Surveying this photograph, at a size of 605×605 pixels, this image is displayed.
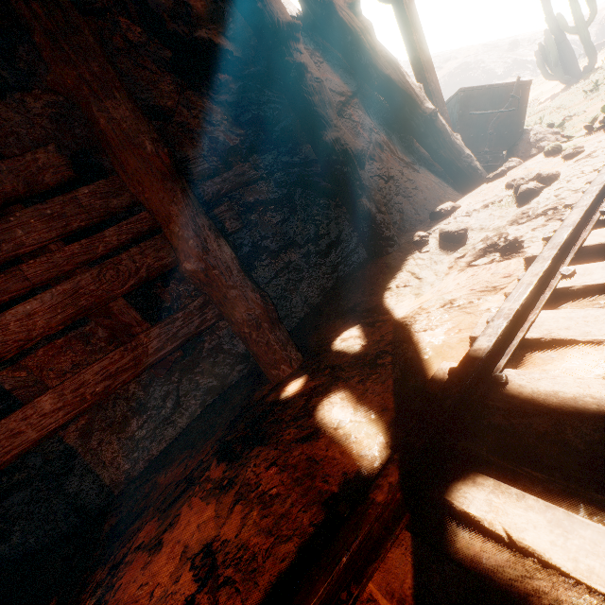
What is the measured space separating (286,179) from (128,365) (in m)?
2.46

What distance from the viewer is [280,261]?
10.8ft

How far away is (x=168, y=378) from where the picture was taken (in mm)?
2979

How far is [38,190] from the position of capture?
6.32 feet

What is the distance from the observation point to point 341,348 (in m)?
2.27

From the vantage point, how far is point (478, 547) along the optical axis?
85 centimetres

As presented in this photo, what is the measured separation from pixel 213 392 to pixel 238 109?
116 inches

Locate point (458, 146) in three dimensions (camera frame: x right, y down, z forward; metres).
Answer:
(2.14, -2.14, 4.13)

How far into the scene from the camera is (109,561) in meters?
1.72

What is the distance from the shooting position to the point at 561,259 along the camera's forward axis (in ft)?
5.58

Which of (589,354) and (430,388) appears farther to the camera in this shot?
(430,388)

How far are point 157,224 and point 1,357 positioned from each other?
1.24 m

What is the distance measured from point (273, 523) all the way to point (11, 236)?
2201 millimetres

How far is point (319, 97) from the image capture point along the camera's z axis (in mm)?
3035

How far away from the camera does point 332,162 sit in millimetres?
3186

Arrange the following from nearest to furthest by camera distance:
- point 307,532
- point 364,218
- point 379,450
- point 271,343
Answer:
point 307,532
point 379,450
point 271,343
point 364,218

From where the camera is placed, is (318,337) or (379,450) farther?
(318,337)

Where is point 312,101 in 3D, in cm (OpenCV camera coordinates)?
(10, -201, 303)

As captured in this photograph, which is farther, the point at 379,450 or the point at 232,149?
the point at 232,149

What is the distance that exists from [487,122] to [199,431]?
5.93 meters

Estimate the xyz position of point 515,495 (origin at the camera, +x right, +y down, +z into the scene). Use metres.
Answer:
(0.61, 0.56, 0.87)

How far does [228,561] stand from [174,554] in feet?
1.10

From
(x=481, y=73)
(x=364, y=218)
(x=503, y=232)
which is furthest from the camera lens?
(x=481, y=73)
